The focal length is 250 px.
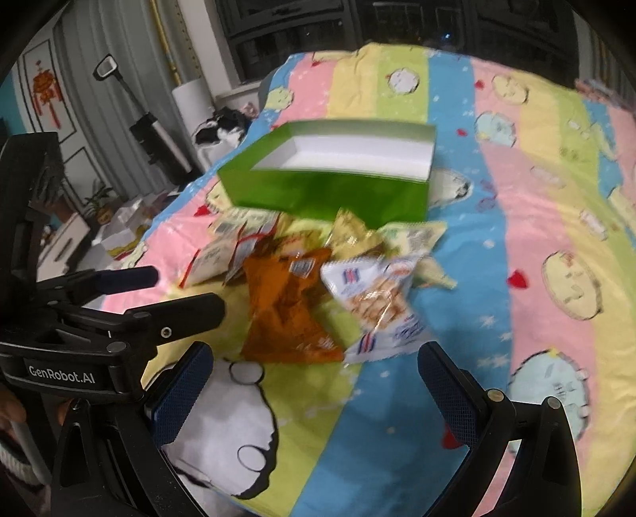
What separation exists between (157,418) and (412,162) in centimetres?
43.3

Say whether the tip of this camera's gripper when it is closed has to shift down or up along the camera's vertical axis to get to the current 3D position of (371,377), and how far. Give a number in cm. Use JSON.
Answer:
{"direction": "down", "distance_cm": 4.1}

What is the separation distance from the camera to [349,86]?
479 mm

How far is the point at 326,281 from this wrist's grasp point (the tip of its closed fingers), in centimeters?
5.9

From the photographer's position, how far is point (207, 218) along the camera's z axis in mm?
347

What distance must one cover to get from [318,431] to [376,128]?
41.4cm

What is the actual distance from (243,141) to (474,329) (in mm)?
613

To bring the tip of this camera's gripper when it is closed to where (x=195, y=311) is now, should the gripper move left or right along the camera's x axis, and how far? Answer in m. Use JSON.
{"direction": "left", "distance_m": 0.057}

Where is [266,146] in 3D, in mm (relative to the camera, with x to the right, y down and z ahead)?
(-84, -214, 374)

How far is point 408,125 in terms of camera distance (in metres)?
0.318

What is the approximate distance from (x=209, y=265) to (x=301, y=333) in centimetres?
14.1

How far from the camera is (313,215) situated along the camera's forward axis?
11.45 inches

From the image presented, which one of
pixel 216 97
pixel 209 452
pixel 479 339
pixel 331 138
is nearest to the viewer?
pixel 209 452

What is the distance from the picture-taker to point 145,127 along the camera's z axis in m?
0.887

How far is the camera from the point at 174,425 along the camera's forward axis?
0.209 ft

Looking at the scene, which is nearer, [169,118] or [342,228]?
[342,228]

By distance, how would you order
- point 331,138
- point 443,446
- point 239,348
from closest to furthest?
1. point 443,446
2. point 239,348
3. point 331,138

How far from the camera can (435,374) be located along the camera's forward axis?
87mm

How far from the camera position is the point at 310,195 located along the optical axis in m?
0.267

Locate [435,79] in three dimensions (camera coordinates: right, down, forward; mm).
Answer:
(287, -462, 399)

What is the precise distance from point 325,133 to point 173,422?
17.83 inches

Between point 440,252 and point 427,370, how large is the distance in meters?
0.169

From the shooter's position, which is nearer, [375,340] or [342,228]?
[375,340]

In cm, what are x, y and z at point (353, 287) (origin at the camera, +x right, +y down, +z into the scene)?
(2.6, 1.1, 17.4)

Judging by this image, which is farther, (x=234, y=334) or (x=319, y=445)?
(x=234, y=334)

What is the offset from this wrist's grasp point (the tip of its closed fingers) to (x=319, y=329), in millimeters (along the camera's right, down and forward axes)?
(1, 4, 41)

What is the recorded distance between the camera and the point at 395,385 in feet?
0.517
